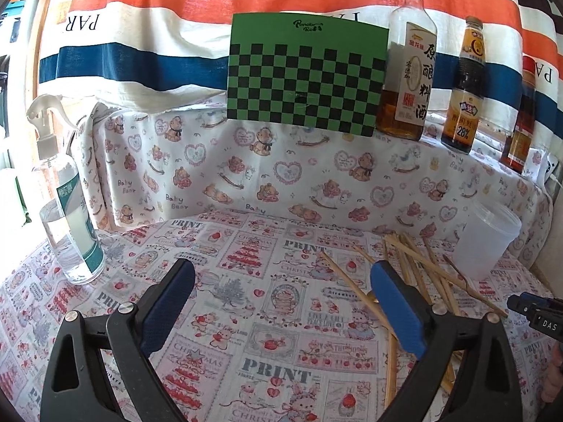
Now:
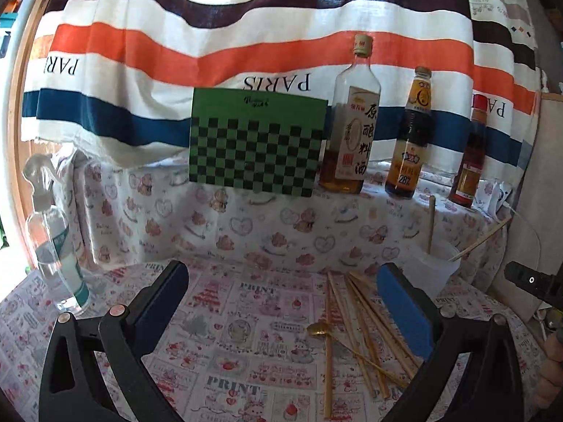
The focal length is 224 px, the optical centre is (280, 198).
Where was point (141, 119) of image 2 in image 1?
[169, 59]
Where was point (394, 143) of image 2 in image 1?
[449, 93]
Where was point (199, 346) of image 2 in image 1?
[235, 318]
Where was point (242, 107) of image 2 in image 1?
[291, 31]
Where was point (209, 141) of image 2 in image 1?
[252, 70]
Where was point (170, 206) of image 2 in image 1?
[203, 151]
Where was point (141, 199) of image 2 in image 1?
[168, 146]
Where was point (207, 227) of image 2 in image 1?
[247, 175]
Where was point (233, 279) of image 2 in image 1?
[276, 236]
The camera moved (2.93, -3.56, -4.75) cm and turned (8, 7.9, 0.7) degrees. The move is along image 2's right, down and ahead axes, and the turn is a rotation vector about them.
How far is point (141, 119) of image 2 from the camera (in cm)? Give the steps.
In image 1: (169, 59)
Lens distortion: too large to triangulate
Depth ≈ 29.8 cm
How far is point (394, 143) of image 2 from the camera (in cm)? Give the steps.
In image 1: (449, 93)
Lens distortion: too large to triangulate
Depth ≈ 38.0 cm
